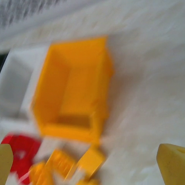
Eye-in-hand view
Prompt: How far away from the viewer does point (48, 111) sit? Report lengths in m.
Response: 0.290 m

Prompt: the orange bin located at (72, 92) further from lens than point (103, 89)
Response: yes

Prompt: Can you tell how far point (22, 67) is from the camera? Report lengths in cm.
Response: 37.7 cm

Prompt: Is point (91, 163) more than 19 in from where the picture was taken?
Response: no

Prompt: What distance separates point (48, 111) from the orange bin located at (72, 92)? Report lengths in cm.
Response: 7.0 cm

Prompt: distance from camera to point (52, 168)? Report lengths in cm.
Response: 26.2 cm

